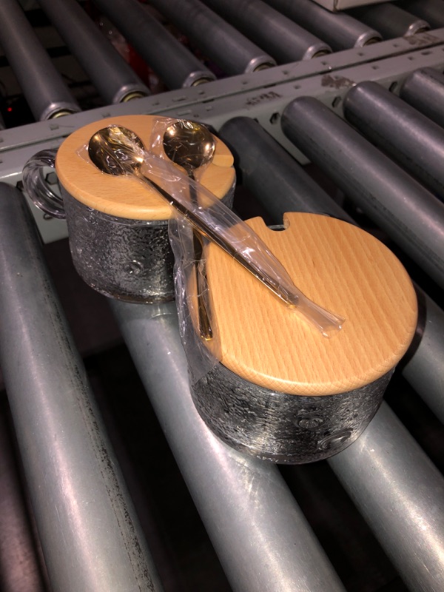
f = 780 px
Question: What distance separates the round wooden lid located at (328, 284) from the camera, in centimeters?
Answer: Roughly 36.8 centimeters

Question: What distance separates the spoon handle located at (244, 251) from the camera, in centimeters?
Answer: Roughly 37.3 centimeters

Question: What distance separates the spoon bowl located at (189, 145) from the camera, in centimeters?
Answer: Roughly 43.5 centimeters

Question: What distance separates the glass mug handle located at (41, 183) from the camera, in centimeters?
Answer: Roughly 46.9 centimeters

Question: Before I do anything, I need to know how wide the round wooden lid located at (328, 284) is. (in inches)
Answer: Roughly 3.6 inches

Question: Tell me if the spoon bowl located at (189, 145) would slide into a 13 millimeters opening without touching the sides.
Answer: No

